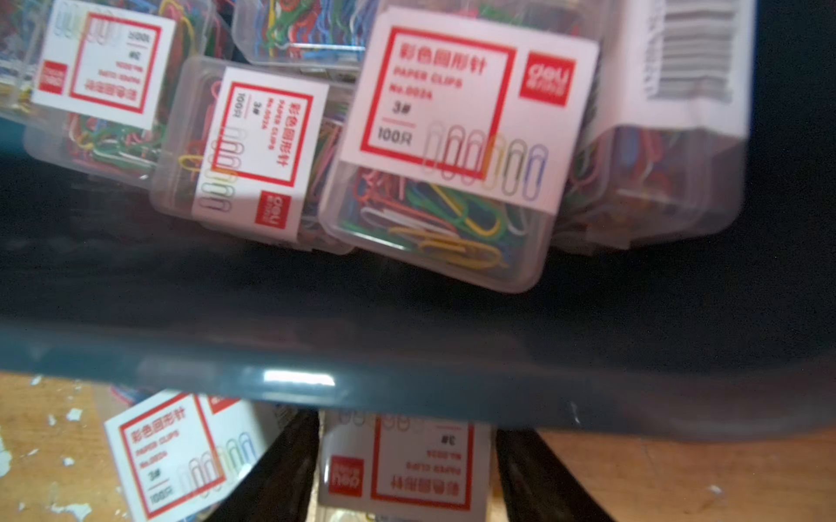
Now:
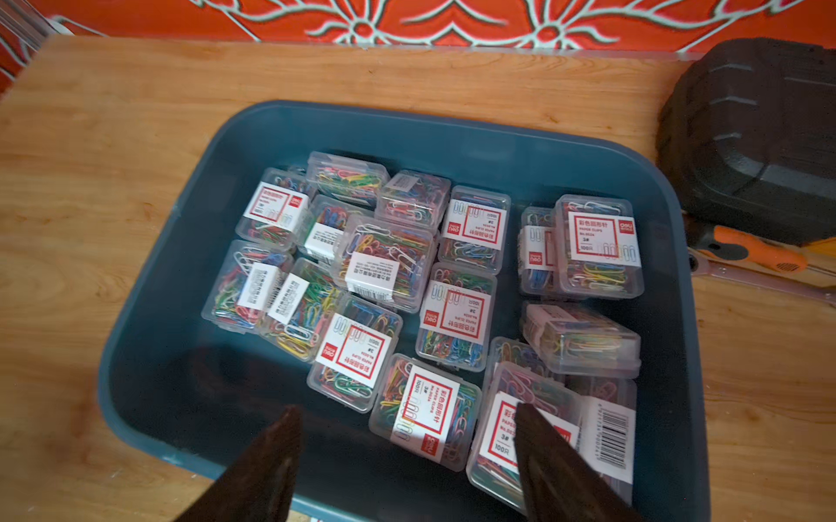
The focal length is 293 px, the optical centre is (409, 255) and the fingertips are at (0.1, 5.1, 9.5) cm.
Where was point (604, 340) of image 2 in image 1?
out of view
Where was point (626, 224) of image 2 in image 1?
out of view
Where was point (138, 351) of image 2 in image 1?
out of view
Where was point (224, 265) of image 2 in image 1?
out of view
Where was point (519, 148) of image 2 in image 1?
out of view
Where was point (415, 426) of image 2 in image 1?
[240, 181]
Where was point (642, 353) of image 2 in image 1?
out of view
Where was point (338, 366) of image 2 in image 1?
[77, 103]
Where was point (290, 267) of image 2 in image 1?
out of view
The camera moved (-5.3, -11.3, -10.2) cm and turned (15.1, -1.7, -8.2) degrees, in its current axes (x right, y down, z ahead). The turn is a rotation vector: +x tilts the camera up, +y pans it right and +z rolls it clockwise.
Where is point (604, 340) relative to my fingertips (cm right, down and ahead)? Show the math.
In image 1: out of view, so can't triangulate
Depth: about 17.3 cm
Right of the camera: about 11.6 cm
Down from the camera: about 4.7 cm
Offset = (right, down, depth) - fingertips = (11.6, 4.7, 17.3) - (0.1, 5.1, 9.5) = (11.5, -0.4, 7.8) cm
If I closed now, would that point be between the fingertips? no
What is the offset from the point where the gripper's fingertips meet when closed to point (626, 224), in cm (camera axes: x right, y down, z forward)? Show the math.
In image 1: out of view, so can't triangulate
Depth: about 21.1 cm
Right of the camera: about 15.7 cm
Down from the camera: about -2.1 cm
Offset = (right, down, depth) - fingertips = (15.7, -2.1, 21.1) - (0.1, 5.1, 9.5) = (15.6, -7.2, 11.6) cm
If I closed now, would that point be between the fingertips? no
